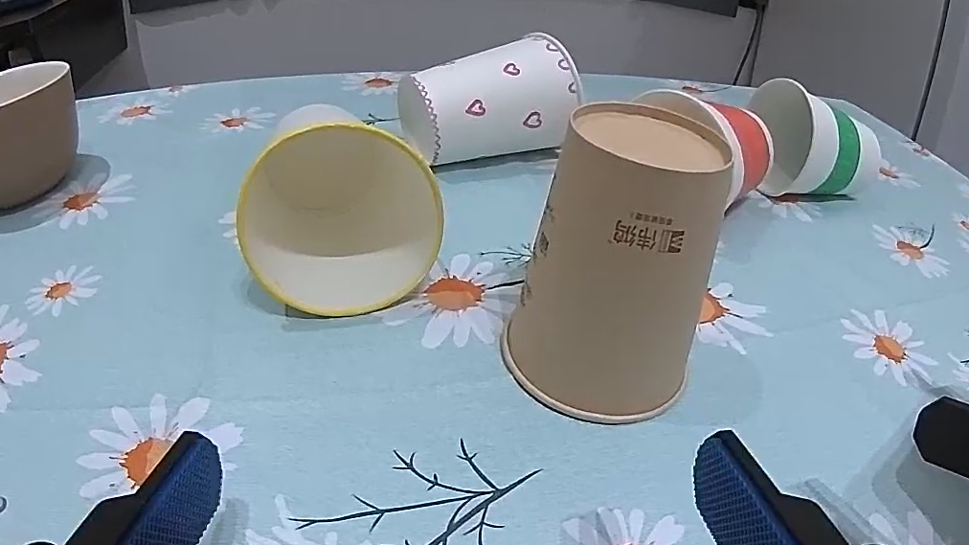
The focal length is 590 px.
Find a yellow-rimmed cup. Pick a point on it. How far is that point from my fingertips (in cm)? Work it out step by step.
Where the fingertips would meet: pixel (452, 426), depth ≈ 13.1 cm
Yellow-rimmed cup: pixel (342, 221), depth ≈ 23.8 cm
Forward = object depth − fingertip depth = 23.8 − 13.1 = 10.7 cm
Right of the fingertips ≈ -4.5 cm
Down from the fingertips ≈ -5.6 cm
Straight-line distance = √(forward² + right² + down²) = √(10.7² + (-4.5)² + (-5.6)²) = 12.9 cm
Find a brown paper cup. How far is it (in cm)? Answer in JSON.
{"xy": [617, 260], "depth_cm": 15.9}
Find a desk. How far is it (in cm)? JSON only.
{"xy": [265, 443], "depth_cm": 17.0}
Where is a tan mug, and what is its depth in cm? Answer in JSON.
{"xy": [7, 135], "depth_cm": 24.7}
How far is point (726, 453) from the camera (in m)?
0.10
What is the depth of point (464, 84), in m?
0.31
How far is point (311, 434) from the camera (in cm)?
17.4
